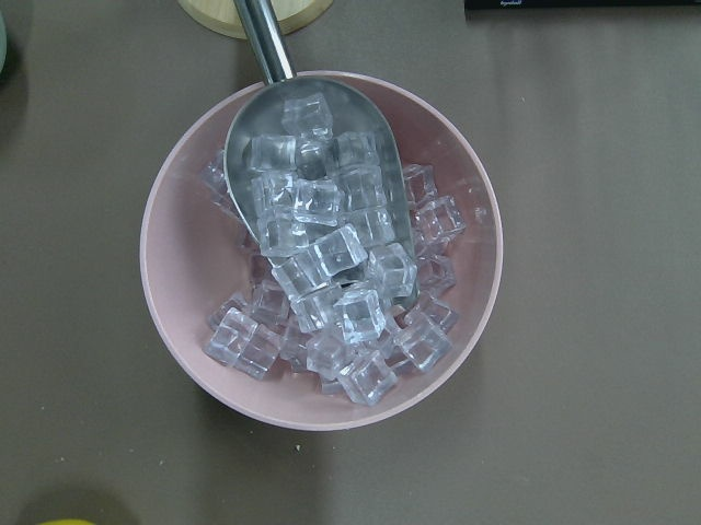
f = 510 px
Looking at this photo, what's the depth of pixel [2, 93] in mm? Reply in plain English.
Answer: Somewhere near 400mm.
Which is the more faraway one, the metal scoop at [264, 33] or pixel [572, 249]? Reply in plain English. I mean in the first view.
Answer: That would be pixel [572, 249].
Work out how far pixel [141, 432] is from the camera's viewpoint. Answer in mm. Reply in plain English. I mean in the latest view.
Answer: Close to 365mm.
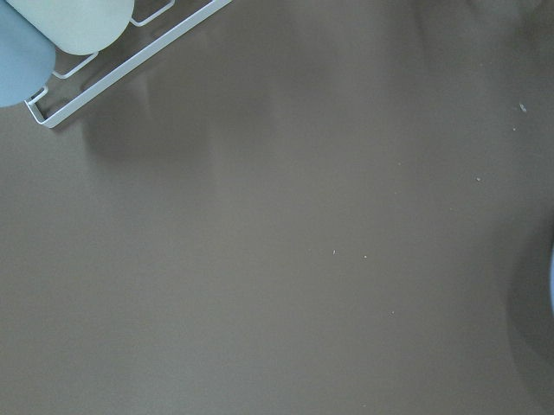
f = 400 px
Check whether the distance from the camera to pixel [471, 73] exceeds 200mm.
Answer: Yes
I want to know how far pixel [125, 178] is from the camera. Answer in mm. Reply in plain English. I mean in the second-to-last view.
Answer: 388mm from the camera.
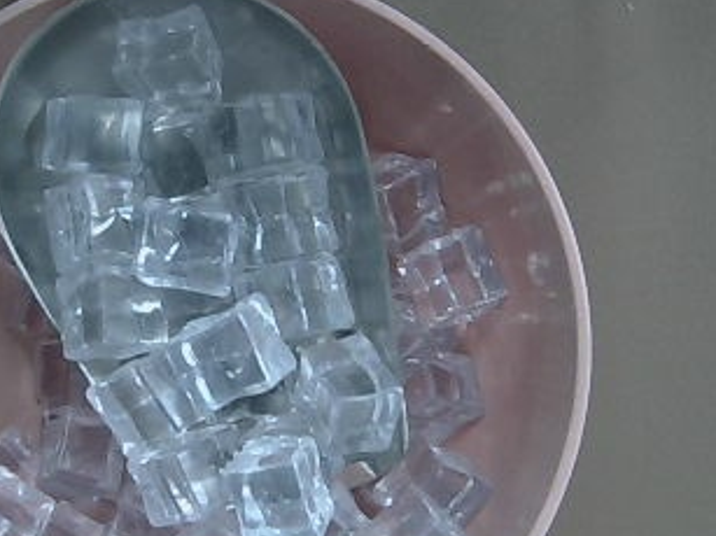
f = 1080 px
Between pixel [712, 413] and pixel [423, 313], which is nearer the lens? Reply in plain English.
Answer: Pixel [423, 313] sits closer.
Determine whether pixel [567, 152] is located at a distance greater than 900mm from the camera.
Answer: No
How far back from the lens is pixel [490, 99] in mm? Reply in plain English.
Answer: The camera is 285mm from pixel [490, 99].
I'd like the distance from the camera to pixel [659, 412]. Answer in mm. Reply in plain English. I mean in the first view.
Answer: Around 352mm.
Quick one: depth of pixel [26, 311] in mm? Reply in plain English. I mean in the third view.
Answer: It's roughly 336mm from the lens.
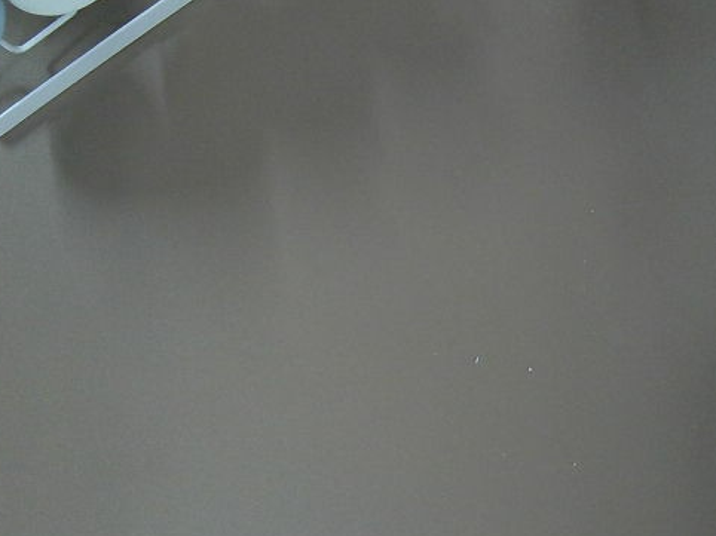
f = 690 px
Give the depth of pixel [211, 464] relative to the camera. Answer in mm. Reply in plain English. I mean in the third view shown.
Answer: About 275mm from the camera.
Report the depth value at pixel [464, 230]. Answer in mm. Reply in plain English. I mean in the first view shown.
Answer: Roughly 318mm from the viewpoint.
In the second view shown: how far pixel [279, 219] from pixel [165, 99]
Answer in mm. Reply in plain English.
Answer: Estimated: 155mm.
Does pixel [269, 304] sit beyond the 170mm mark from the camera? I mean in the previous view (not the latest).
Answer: Yes
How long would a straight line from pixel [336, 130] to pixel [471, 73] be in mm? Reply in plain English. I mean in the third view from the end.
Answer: Roughly 126mm in a straight line.
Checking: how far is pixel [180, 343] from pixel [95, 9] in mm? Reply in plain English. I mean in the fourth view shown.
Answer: Somewhere around 192mm.
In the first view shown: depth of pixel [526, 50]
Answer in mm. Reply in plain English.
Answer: Roughly 387mm from the viewpoint.
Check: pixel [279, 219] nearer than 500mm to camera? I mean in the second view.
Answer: Yes
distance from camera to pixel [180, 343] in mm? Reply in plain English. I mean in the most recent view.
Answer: Roughly 372mm from the viewpoint.
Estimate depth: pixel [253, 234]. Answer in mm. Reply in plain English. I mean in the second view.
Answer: It's 358mm away.
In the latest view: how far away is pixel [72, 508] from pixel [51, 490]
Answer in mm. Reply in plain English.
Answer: About 15mm.
